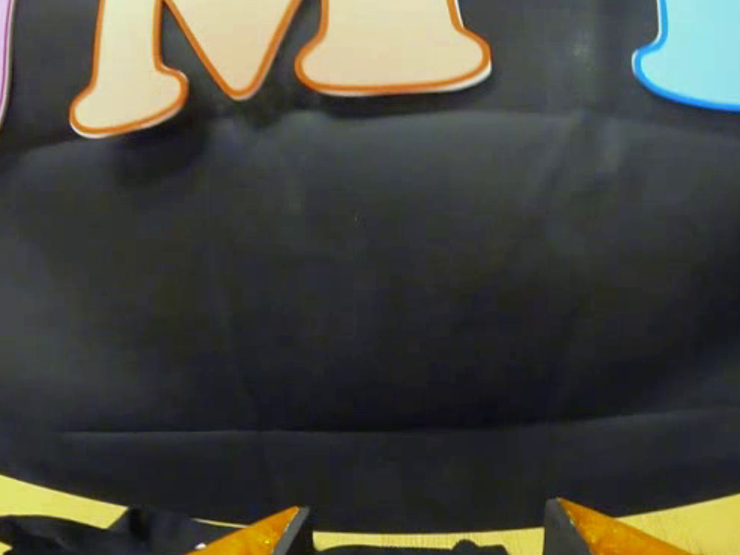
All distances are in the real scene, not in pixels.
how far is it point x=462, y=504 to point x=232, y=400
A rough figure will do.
29 centimetres.
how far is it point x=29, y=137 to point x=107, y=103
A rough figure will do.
11 centimetres.
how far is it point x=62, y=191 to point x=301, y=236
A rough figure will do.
25 centimetres.
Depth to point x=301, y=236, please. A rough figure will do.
41 centimetres.
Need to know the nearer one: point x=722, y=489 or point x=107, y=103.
Point x=107, y=103.
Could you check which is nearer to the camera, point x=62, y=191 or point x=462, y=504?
Point x=62, y=191.
